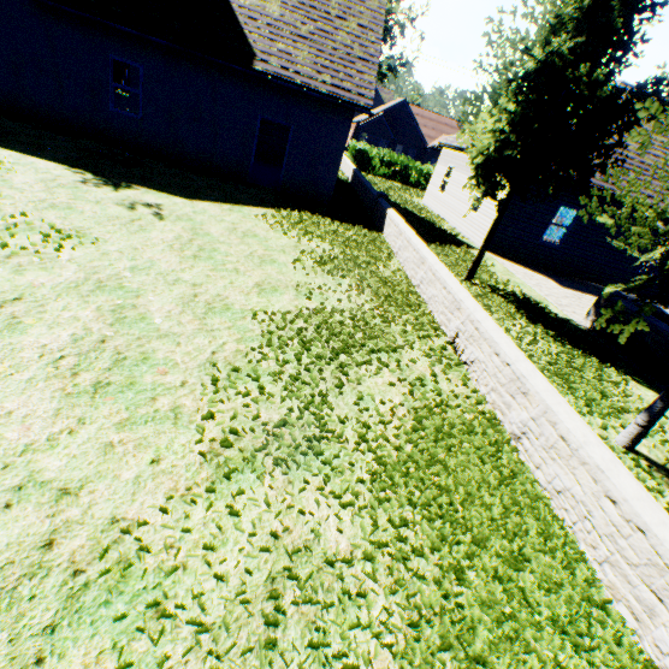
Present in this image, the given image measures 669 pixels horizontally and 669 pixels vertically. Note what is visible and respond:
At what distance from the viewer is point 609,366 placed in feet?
28.6

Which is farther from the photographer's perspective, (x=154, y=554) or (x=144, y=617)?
(x=154, y=554)

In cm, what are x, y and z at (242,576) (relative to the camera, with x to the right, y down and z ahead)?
(-64, 170, 259)

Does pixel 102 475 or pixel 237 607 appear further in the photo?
pixel 102 475

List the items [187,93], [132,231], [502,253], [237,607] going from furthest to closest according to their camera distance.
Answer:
[502,253], [187,93], [132,231], [237,607]

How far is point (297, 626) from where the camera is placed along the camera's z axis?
2.43 m

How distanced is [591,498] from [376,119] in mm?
58333

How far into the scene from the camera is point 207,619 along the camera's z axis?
90.9 inches

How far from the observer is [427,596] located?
285 centimetres

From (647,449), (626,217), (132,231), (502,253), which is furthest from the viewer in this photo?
(502,253)

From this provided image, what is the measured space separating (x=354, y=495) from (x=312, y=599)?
3.36 ft

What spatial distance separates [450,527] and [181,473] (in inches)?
96.0

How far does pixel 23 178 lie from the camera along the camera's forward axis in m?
8.07

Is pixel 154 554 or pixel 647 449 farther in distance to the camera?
pixel 647 449

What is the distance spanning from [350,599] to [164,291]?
477cm

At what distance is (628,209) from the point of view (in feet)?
15.7

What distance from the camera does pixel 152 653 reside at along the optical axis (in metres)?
2.08

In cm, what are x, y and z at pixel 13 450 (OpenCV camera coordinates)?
(-249, 91, 288)

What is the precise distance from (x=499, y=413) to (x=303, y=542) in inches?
138

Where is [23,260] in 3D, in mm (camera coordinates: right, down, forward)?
(-4339, -1022, 5298)

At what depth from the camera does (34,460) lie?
9.38 feet

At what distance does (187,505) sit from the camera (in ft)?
9.56

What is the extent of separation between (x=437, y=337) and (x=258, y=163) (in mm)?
16176
